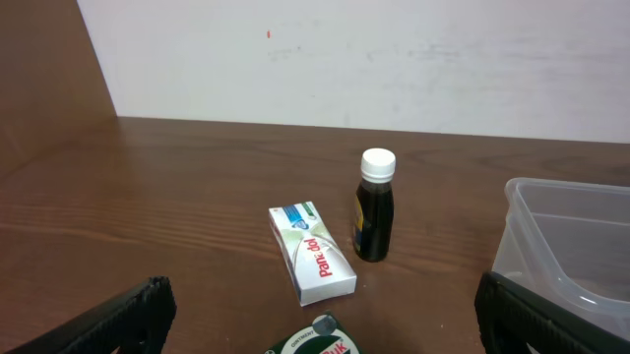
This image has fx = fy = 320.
- What's the camera depth reading for the surface at (x=62, y=50), in m? Digits only.
= 0.530
- What's the camera depth reading for the surface at (x=237, y=36), in m? Digits only.
= 0.530
- What's the camera depth reading for the surface at (x=315, y=192), in m? Digits only.
= 0.431
